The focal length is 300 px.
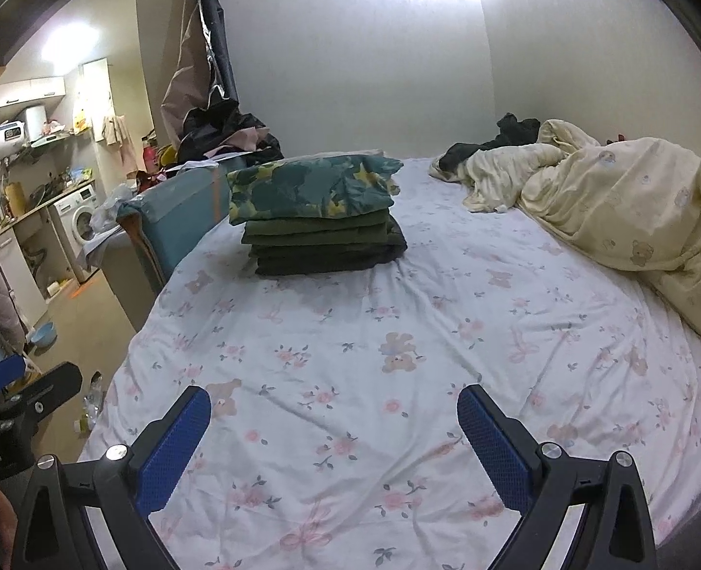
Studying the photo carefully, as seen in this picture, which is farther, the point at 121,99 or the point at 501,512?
the point at 121,99

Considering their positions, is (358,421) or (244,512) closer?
(244,512)

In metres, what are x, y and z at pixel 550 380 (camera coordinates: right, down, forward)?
(0.249, 0.113, 0.296)

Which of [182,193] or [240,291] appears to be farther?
[182,193]

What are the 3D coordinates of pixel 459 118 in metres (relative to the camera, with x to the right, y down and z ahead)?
(0.674, -1.017, 1.535)

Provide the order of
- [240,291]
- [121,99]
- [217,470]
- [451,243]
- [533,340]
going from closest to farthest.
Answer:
[217,470], [533,340], [240,291], [451,243], [121,99]

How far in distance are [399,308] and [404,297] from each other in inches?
1.09

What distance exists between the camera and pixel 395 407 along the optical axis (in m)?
0.316

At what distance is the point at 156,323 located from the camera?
48.2cm

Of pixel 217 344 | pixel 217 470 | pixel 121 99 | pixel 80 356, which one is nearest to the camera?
pixel 217 470

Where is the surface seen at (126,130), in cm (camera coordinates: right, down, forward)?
(-228.1, -167.3, 215.1)

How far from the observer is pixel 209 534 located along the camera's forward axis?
18.4 centimetres

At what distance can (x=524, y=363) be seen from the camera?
0.330m

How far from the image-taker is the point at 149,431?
70 millimetres

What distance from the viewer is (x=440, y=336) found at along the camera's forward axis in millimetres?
405

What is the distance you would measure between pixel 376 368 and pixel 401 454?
0.417 feet

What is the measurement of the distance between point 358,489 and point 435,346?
0.219 metres

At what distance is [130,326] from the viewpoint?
4.197 ft

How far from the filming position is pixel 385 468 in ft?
0.828

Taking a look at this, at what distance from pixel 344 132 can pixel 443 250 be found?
50.02 inches

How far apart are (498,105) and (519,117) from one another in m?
0.243

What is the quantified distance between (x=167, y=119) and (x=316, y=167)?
3.596 feet

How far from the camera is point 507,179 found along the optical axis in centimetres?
81.9
